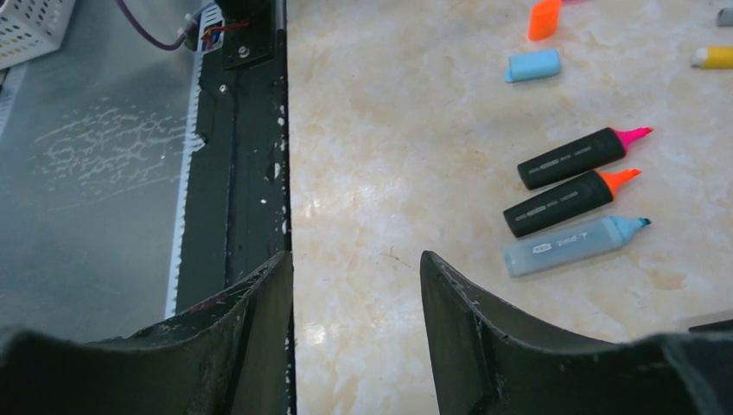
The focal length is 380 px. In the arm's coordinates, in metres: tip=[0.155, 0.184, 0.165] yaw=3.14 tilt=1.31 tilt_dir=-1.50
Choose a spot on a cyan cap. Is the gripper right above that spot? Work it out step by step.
Cyan cap: pixel (535, 65)
Going straight down, the gripper lands at: (416, 318)
Gap right in the image ≈ 0.121 m
Gap up in the image ≈ 0.206 m
Image right, in the arm's axes = (cos(yaw), sin(yaw)) = (cos(3.14), sin(3.14)) = (-1.000, 0.002)
Image up, in the arm's axes = (-sin(yaw), cos(yaw)) = (-0.002, -1.000)
Move = gap right * image right + gap up * image up = 0.121 * (-1.000, 0.002) + 0.206 * (-0.002, -1.000) = (-0.121, -0.206) m
Goal = tip + move = (0.155, 0.184) + (-0.121, -0.206) = (0.034, -0.022) m
Distance to move = sqrt((-0.121)^2 + (-0.206)^2) = 0.239 m
Lined up (within 0.02 m)? 0.239 >= 0.02, so no
